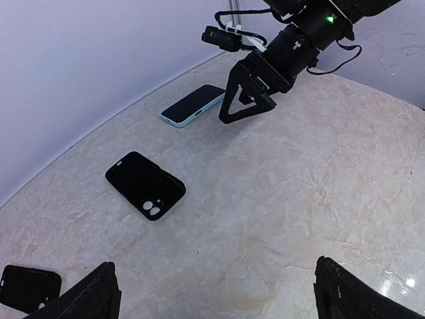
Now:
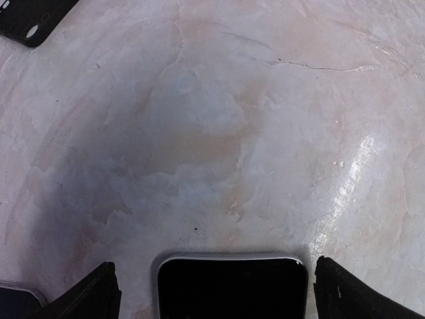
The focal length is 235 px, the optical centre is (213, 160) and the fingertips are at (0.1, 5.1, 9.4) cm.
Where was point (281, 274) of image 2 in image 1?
out of view
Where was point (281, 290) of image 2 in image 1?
out of view
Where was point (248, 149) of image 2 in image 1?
[267, 306]
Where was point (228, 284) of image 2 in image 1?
out of view
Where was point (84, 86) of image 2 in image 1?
[189, 260]
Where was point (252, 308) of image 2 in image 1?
out of view
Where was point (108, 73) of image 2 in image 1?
[203, 258]
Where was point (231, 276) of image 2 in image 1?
out of view
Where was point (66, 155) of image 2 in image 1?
[176, 294]
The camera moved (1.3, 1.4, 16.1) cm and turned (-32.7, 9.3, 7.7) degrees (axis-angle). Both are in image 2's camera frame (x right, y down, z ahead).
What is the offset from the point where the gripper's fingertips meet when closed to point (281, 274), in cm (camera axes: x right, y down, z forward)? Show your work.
In image 1: out of view, so can't triangulate
Depth ≈ 9.6 cm
Right of the camera ≈ 3.1 cm
Down from the camera ≈ 5.2 cm
From the fingertips = (right, down, depth) − fingertips = (3.1, 5.2, 9.6) − (0.1, 5.1, 9.4) = (3.0, 0.1, 0.2) cm
Between the fingers? maybe
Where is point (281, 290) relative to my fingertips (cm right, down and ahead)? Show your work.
In image 1: out of view, so can't triangulate
Depth ≈ 9.4 cm
Right of the camera ≈ 3.2 cm
Down from the camera ≈ 6.1 cm
From the fingertips = (right, down, depth) − fingertips = (3.2, 6.1, 9.4) − (0.1, 5.1, 9.4) = (3.1, 1.0, 0.0) cm
Between the fingers? maybe
